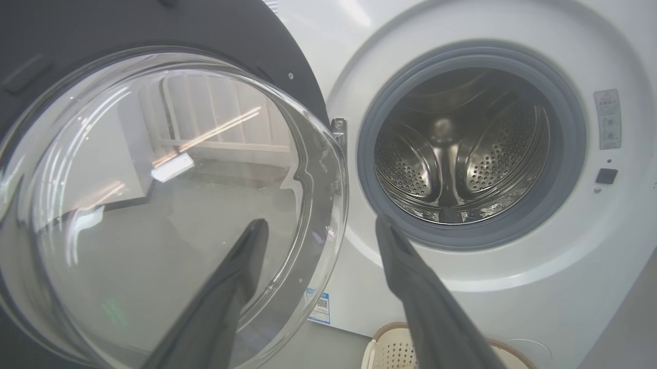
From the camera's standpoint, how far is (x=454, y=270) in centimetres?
47.3

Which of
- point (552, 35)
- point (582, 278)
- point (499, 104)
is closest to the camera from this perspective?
point (552, 35)

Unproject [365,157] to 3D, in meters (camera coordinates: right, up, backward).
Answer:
(0.064, 0.069, -0.438)

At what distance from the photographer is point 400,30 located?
35.3 centimetres

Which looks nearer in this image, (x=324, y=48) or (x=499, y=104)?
(x=324, y=48)

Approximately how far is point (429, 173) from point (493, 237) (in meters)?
0.34

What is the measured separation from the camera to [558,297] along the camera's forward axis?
41.2 centimetres

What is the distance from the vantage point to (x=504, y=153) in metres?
0.65

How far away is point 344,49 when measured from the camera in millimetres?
372

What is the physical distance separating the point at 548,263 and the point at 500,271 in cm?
7.3

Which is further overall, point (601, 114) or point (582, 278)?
point (582, 278)

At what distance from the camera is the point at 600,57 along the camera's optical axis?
0.29 metres

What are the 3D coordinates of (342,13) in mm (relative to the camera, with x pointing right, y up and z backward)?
(19, 264, -356)

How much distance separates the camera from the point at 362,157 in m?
0.44

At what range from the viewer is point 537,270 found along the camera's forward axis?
0.42 m

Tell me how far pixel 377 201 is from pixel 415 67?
0.23 meters

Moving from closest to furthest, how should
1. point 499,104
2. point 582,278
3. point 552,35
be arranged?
point 552,35 → point 582,278 → point 499,104

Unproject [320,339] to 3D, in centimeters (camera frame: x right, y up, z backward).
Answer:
(-2.1, -35.0, -61.9)

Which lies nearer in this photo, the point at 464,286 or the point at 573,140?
the point at 573,140

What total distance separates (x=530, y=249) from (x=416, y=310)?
46.8 centimetres

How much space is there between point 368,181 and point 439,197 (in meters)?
0.40

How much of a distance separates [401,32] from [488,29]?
0.368ft

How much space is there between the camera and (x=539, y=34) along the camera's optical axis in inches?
12.07
